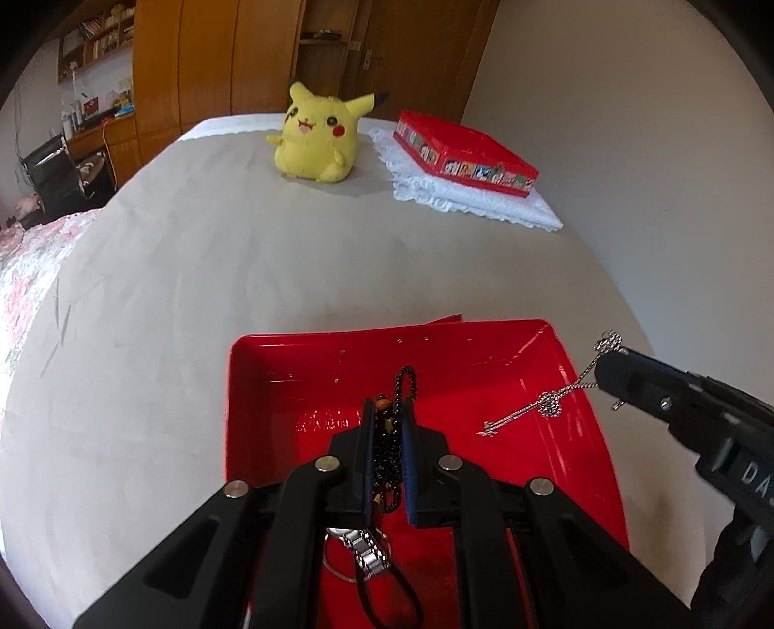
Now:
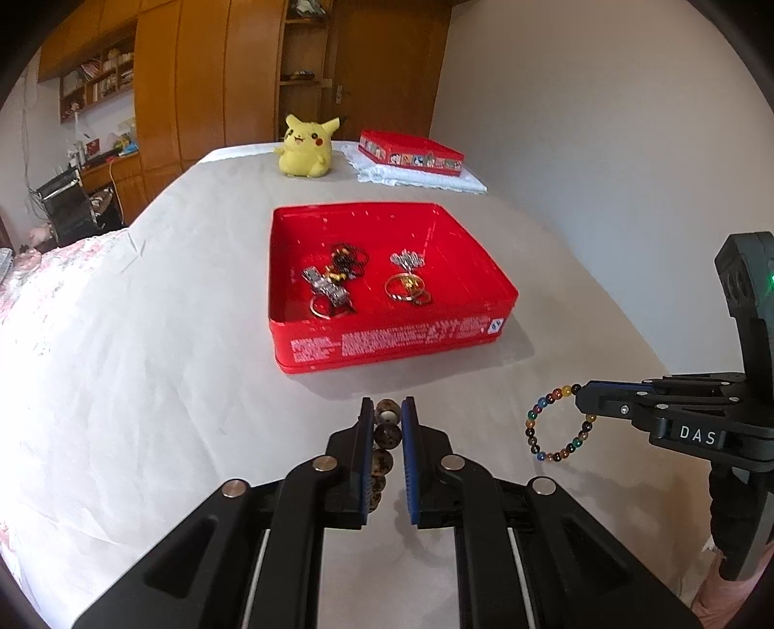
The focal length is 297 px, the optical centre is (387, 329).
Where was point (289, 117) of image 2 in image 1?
[296, 88]
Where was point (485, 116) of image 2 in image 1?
[535, 107]
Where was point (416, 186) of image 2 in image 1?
[478, 215]
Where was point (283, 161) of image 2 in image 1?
[280, 156]
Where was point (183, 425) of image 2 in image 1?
out of view
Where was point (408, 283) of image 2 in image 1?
hidden
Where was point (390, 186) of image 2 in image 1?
[441, 212]
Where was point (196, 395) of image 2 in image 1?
out of view
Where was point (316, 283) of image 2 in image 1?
hidden
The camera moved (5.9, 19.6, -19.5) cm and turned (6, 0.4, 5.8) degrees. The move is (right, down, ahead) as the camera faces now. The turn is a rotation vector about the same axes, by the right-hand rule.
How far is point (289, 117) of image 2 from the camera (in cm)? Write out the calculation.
Same point in image 1: (296, 88)
Lens distortion: too large to triangulate
Estimated depth: about 55.4 cm
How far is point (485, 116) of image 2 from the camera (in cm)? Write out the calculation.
Same point in image 1: (535, 107)
Lens distortion: too large to triangulate
Estimated depth: about 149.3 cm
